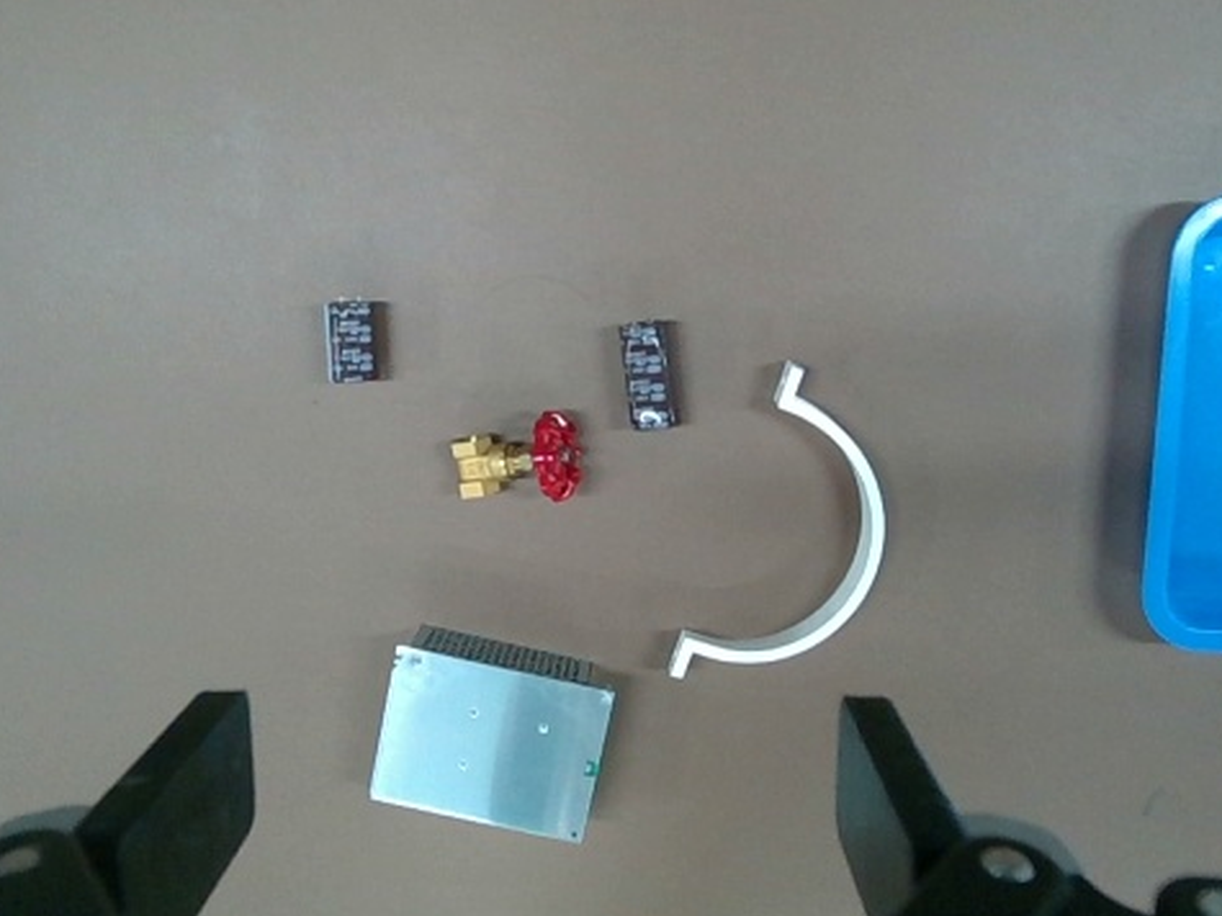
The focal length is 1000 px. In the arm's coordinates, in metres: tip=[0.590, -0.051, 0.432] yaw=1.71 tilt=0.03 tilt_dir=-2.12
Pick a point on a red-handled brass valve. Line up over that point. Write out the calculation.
Red-handled brass valve: at (487, 459)
Spot straight below the gripper: (607, 427)
Error right in the picture ≈ -0.070 m
Error up in the picture ≈ -0.014 m
Picture right, in the arm's axes = (cos(yaw), sin(yaw)) = (cos(1.71), sin(1.71)) = (-0.139, 0.990)
Picture up, in the arm's axes = (-sin(yaw), cos(yaw)) = (-0.990, -0.139)
Move = error right × picture right + error up × picture up = -0.070 × (-0.139, 0.990) + (-0.014) × (-0.990, -0.139) = (0.024, -0.067) m
Goal = tip + move = (0.590, -0.051) + (0.024, -0.067) = (0.614, -0.118) m
Length of the move = √(0.024² + (-0.067)²) = 0.071 m
Already lined up (within 0.02 m)? 0.071 ≥ 0.02, so no
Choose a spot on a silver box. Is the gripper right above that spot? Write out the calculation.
Silver box: at (492, 724)
Spot straight below the gripper: (607, 427)
Error right in the picture ≈ -0.070 m
Error up in the picture ≈ -0.169 m
Picture right, in the arm's axes = (cos(yaw), sin(yaw)) = (cos(1.71), sin(1.71)) = (-0.139, 0.990)
Picture up, in the arm's axes = (-sin(yaw), cos(yaw)) = (-0.990, -0.139)
Move = error right × picture right + error up × picture up = -0.070 × (-0.139, 0.990) + (-0.169) × (-0.990, -0.139) = (0.177, -0.046) m
Goal = tip + move = (0.590, -0.051) + (0.177, -0.046) = (0.767, -0.097) m
Length of the move = √(0.177² + (-0.046)²) = 0.183 m
Lined up (within 0.02 m)? 0.183 ≥ 0.02, so no
